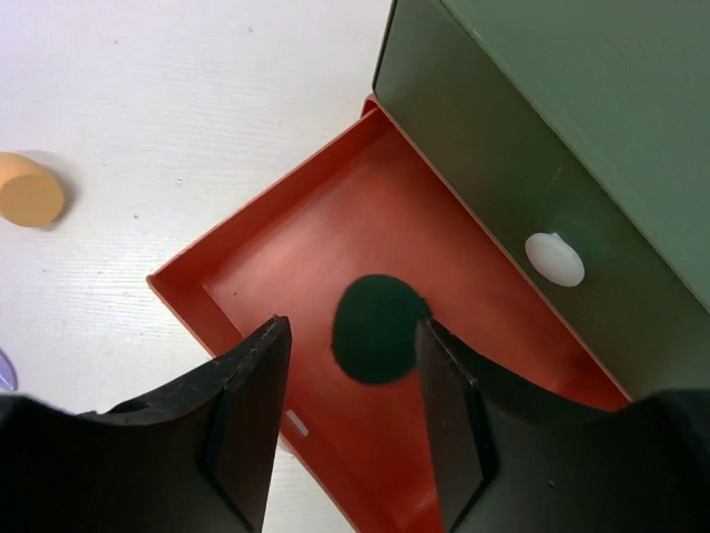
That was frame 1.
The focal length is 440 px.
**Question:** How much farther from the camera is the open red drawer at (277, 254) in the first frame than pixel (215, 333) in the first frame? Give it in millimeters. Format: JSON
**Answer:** {"result_mm": 37}

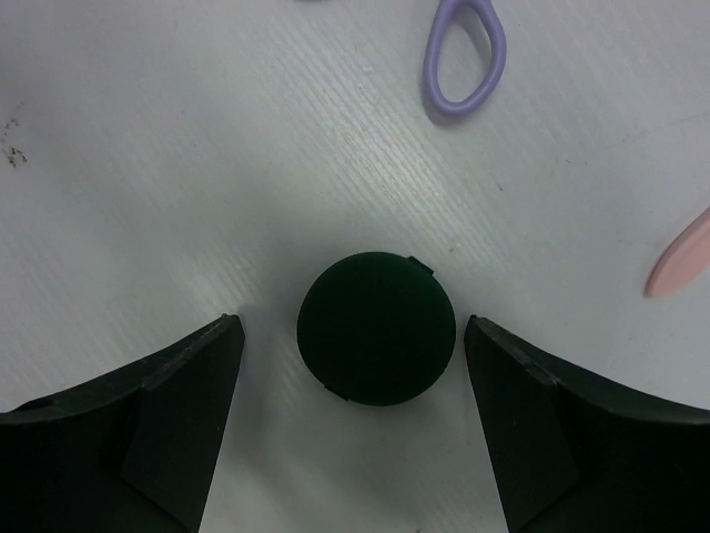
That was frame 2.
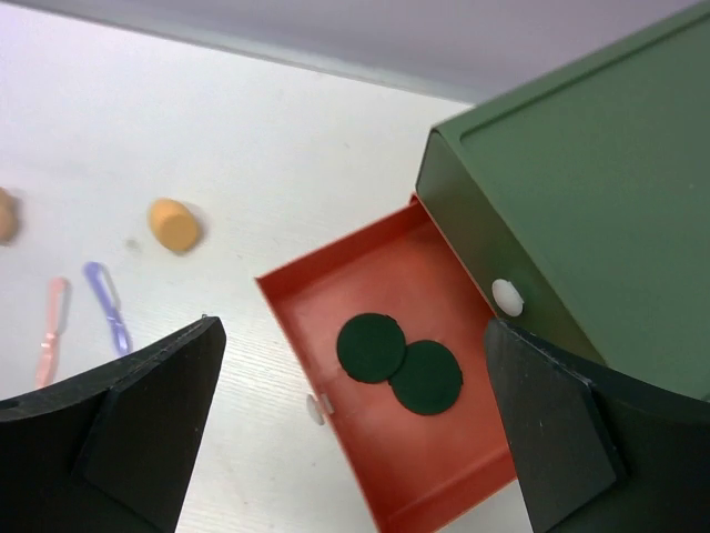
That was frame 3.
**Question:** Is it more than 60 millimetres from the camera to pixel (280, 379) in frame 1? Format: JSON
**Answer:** {"result": true}

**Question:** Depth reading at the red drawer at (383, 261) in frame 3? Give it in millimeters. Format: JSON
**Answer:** {"result_mm": 350}

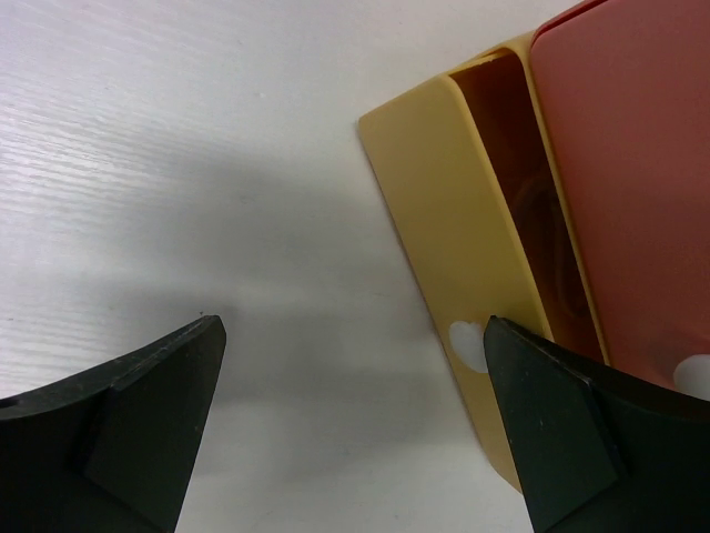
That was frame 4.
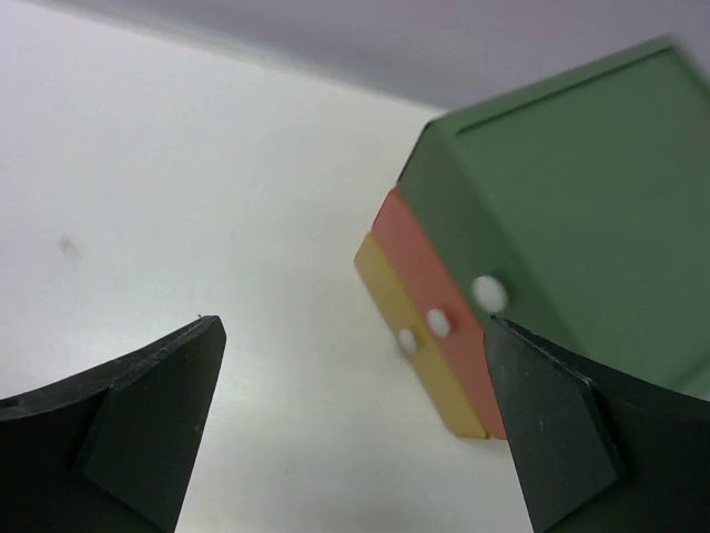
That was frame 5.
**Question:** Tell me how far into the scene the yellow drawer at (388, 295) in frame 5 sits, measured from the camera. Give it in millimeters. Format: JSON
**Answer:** {"result_mm": 379}

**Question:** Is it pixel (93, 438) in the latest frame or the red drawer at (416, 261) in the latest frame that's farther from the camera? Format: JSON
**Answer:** {"result": "red drawer at (416, 261) in the latest frame"}

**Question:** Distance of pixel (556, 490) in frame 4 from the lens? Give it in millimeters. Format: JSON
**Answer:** {"result_mm": 95}

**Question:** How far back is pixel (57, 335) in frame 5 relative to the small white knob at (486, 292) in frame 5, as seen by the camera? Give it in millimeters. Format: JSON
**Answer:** {"result_mm": 110}

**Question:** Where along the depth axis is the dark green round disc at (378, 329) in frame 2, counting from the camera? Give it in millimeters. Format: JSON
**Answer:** {"result_mm": 143}

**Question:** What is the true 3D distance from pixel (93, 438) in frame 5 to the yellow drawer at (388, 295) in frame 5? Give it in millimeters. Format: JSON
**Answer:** {"result_mm": 311}

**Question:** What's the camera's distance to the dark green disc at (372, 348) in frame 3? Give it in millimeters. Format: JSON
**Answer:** {"result_mm": 326}

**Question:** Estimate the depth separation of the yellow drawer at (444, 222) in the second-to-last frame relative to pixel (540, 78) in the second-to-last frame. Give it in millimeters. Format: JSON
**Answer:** {"result_mm": 41}

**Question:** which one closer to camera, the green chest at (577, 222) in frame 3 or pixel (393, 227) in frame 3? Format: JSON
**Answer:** {"result": "green chest at (577, 222) in frame 3"}

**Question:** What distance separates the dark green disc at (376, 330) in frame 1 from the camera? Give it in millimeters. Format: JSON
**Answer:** {"result_mm": 240}

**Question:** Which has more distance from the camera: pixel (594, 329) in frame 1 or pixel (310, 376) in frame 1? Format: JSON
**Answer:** {"result": "pixel (310, 376) in frame 1"}

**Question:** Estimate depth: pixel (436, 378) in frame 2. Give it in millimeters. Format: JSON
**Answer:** {"result_mm": 143}

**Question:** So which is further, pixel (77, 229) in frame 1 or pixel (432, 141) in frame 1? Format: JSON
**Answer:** {"result": "pixel (77, 229) in frame 1"}

